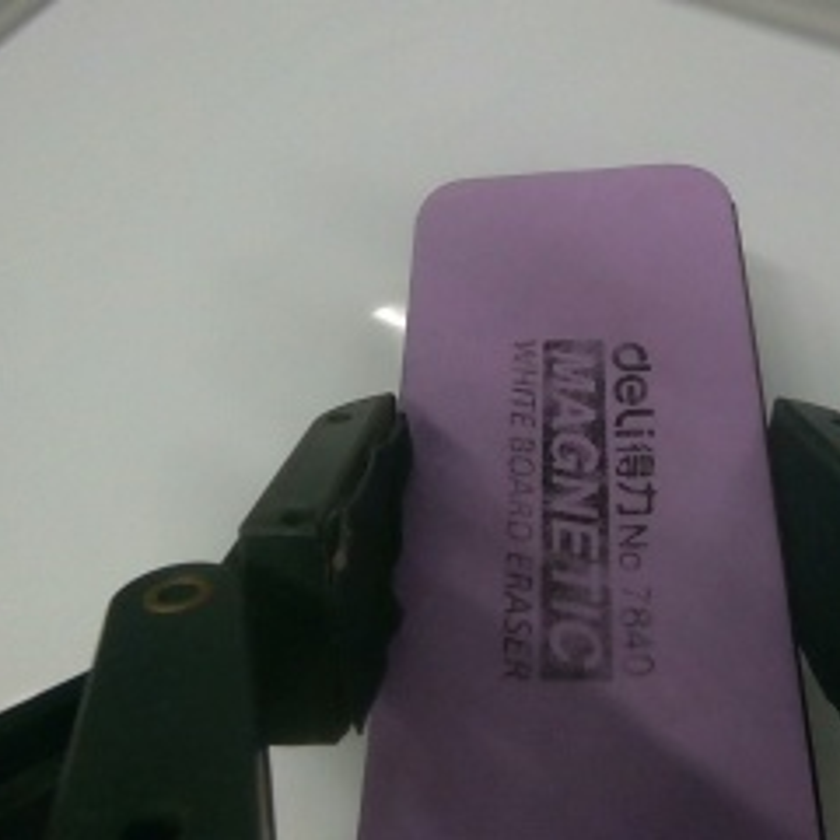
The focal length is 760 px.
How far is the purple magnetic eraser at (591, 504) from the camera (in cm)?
8.6
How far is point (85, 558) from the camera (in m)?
0.136
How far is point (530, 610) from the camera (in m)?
0.082
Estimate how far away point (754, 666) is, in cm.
7.8
